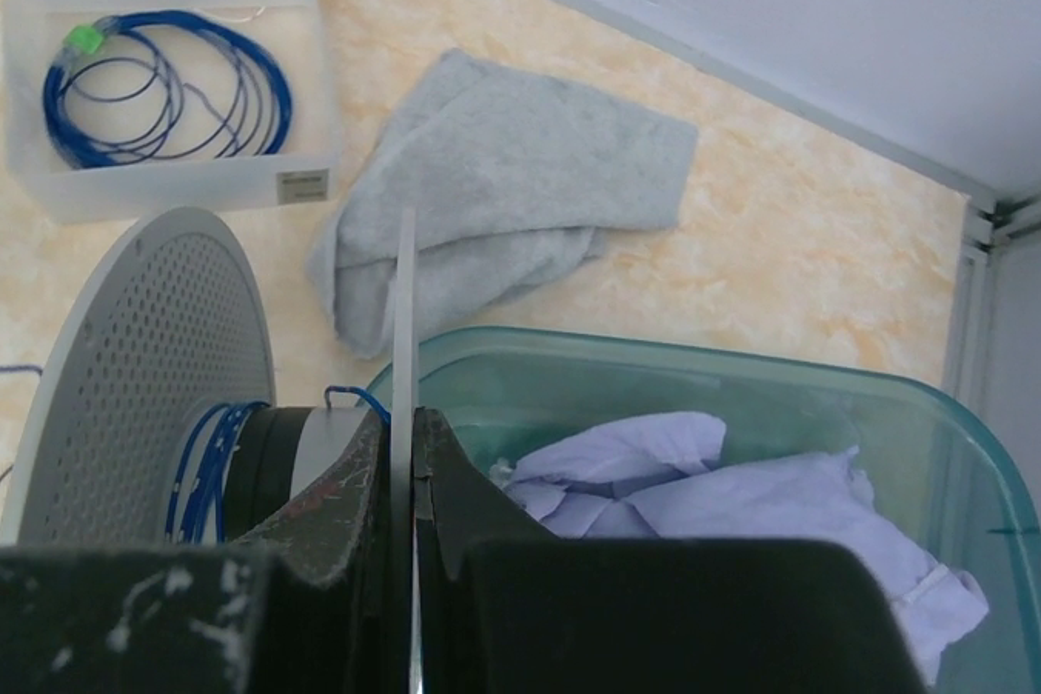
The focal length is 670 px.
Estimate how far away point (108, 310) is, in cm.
13.7
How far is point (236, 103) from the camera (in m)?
0.421
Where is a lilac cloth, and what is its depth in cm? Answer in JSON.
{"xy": [730, 494], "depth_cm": 33.6}
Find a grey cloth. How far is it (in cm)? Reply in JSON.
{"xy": [515, 186], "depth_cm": 38.9}
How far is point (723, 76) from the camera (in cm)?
50.6
